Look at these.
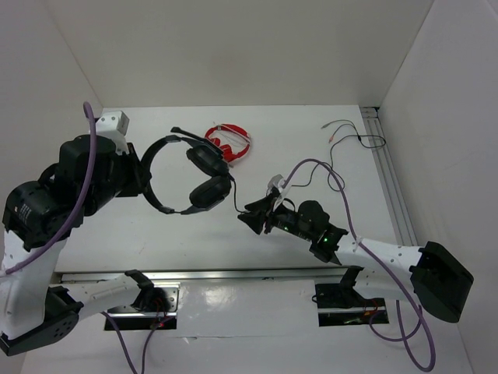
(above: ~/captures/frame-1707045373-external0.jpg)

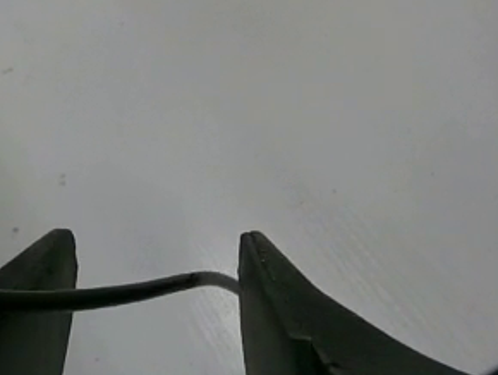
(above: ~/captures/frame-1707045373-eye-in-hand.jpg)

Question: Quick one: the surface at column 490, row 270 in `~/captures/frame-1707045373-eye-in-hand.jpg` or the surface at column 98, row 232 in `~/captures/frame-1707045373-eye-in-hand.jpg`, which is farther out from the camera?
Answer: It's the surface at column 98, row 232 in `~/captures/frame-1707045373-eye-in-hand.jpg`.

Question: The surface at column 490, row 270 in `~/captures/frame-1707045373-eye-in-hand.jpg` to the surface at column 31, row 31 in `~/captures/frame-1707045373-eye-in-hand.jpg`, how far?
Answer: Roughly 34.8 centimetres in a straight line.

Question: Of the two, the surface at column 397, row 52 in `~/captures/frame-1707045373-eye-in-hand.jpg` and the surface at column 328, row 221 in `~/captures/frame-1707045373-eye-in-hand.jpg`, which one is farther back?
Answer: The surface at column 397, row 52 in `~/captures/frame-1707045373-eye-in-hand.jpg` is the more distant one.

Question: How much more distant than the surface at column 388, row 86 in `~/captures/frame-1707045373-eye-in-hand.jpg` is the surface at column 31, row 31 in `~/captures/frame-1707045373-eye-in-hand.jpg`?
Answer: It's 8.7 centimetres deeper.

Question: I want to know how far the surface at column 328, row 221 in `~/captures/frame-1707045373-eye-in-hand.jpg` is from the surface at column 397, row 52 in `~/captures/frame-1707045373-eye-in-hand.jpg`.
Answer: 12.1 centimetres

